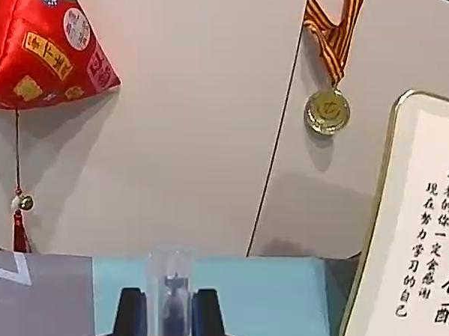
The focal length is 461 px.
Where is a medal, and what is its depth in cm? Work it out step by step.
Location: (328, 107)
Edge pixels: (326, 89), (326, 137)
Apparent span = 137 - 89 = 48 px
True span ≈ 6.7 cm
Distance from the camera = focal length × true span / apparent span = 461 × 6.7 / 48 = 64.3 cm
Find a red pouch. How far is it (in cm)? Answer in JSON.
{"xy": [33, 36], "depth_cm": 41.0}
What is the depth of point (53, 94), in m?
0.479
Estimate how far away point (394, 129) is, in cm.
35.0
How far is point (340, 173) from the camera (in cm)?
68.0
